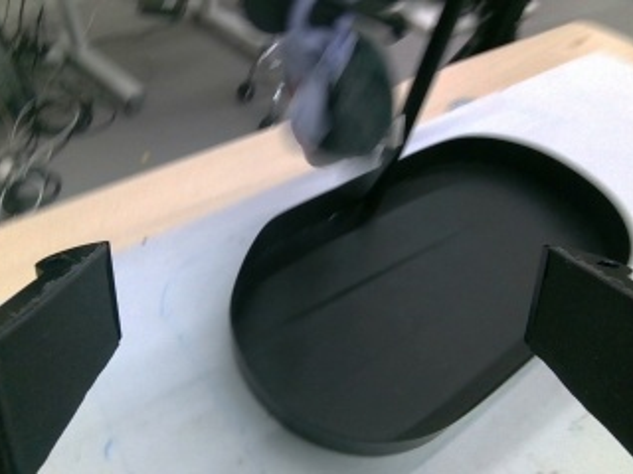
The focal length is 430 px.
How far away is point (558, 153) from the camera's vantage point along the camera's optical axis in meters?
0.413

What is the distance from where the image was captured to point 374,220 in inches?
12.71

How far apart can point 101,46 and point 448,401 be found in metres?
1.894

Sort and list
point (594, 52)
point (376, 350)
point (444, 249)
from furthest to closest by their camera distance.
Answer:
point (594, 52), point (444, 249), point (376, 350)

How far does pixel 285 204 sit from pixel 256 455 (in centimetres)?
17.7

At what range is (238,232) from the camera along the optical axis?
0.991 ft

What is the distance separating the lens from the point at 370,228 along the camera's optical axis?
31.7cm

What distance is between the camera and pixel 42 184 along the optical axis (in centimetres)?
111.1

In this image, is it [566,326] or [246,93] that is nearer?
[566,326]

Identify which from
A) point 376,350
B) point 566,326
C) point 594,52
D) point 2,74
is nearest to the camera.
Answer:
point 566,326

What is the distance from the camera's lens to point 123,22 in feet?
5.873

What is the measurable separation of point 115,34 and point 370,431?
197.4 centimetres

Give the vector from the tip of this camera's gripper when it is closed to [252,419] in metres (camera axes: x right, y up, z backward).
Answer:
(-0.034, -0.089, -0.108)

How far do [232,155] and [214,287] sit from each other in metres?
0.155

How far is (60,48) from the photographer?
1.499m

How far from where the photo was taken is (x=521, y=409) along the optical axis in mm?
247

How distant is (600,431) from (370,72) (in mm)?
228

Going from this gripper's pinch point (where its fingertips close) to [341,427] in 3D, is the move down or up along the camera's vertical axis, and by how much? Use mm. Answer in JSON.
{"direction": "down", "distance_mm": 93}

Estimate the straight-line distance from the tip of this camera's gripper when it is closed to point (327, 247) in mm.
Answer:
186

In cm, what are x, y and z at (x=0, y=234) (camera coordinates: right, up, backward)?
(-23.3, 0.2, -29.4)

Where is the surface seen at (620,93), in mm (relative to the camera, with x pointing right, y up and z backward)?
(331, 158, -499)

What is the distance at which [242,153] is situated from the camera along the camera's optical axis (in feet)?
1.263

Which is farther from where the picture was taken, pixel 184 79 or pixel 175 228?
pixel 184 79

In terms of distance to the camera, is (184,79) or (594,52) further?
(184,79)

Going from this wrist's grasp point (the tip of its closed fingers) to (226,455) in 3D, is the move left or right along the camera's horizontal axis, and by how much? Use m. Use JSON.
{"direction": "left", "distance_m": 0.045}

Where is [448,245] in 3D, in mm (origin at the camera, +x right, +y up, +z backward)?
(94, -6, -318)

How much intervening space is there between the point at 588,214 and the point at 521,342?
139 millimetres
